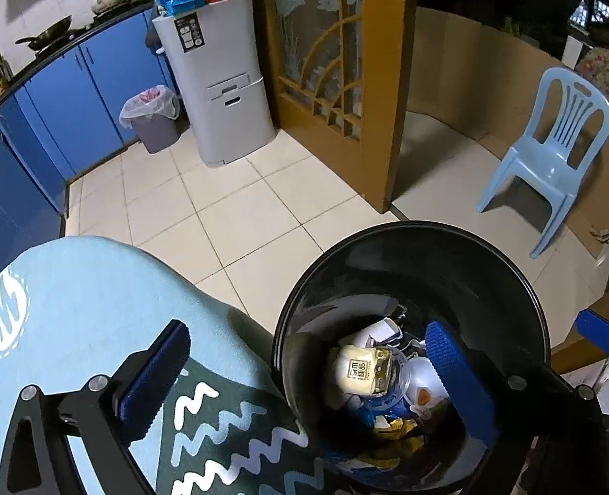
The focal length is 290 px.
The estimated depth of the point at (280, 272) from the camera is 0.865 m.
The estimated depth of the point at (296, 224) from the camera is 0.964 m.
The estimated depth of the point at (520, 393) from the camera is 0.068 m.
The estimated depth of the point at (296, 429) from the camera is 0.136 m.
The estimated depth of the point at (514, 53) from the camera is 0.740 m.
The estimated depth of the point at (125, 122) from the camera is 1.153 m.
